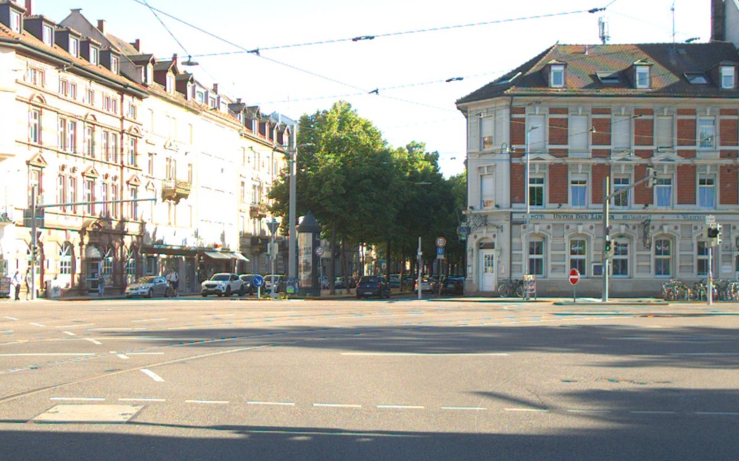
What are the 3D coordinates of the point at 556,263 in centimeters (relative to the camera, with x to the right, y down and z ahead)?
(1085, 183, 5871)

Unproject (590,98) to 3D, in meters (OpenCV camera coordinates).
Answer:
(12.72, -7.26, 58.89)

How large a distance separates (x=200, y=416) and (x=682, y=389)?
256 inches

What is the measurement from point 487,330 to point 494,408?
1213 cm

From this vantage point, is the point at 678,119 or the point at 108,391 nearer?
the point at 108,391

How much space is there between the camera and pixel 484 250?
60.0 metres

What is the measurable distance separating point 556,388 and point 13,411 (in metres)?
6.62

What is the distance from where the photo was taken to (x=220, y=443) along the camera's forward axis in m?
8.23

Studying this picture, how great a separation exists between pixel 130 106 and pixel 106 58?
3.92m

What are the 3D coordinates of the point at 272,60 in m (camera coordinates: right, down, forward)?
(-1.98, -3.28, 20.21)

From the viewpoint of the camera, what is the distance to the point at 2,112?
57.3 meters

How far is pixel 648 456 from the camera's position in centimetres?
836

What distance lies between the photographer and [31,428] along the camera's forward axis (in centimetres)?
841

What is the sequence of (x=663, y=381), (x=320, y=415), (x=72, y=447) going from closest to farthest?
(x=72, y=447), (x=320, y=415), (x=663, y=381)

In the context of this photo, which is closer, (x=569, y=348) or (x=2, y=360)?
(x=2, y=360)

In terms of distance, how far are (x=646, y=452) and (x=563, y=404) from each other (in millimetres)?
2812

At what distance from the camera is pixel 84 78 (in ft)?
220

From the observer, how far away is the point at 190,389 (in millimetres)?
11552

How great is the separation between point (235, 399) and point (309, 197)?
57.8 meters

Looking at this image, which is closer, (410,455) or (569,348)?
(410,455)

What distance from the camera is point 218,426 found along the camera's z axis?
907 centimetres

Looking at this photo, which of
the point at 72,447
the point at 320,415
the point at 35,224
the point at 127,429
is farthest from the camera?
the point at 35,224

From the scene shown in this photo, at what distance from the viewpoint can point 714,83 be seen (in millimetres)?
60707
